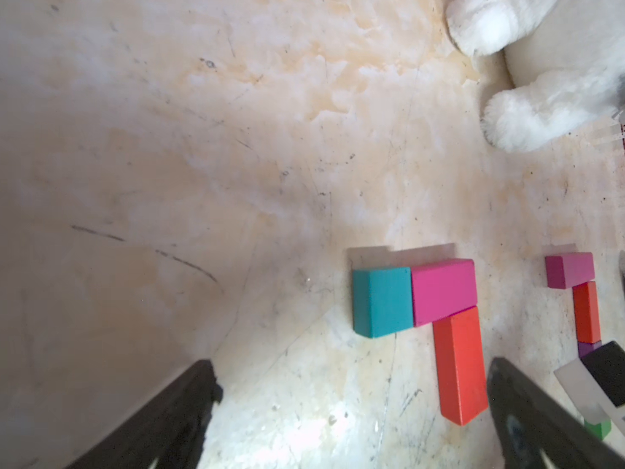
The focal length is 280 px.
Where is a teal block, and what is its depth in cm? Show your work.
Location: (383, 287)
Edge pixels: (353, 304), (412, 301)
Apparent span = √((412 − 353)² + (304 − 301)²) = 59 px
Real span ≈ 3.1 cm
Distance = focal length × real span ÷ apparent span = 280 × 3.1 ÷ 59 = 14.7 cm
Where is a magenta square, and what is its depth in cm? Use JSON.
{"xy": [444, 285], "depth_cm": 16.7}
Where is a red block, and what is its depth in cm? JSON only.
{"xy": [459, 343], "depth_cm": 17.1}
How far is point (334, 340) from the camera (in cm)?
13.8
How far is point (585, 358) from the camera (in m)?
0.196
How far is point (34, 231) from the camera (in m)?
0.084
